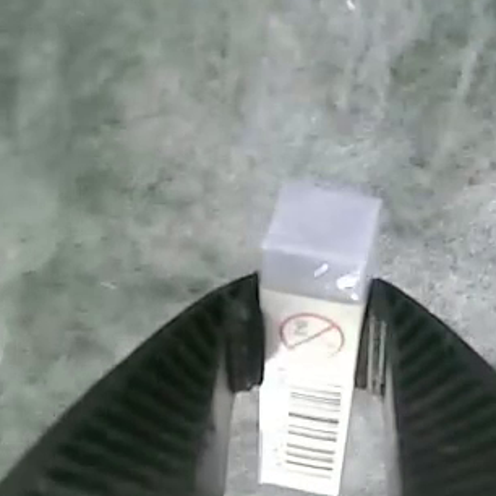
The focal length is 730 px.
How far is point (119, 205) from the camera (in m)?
0.168
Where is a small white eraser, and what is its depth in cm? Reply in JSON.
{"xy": [316, 248], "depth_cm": 11.9}
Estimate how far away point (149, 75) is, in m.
0.151
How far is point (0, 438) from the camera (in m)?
0.208
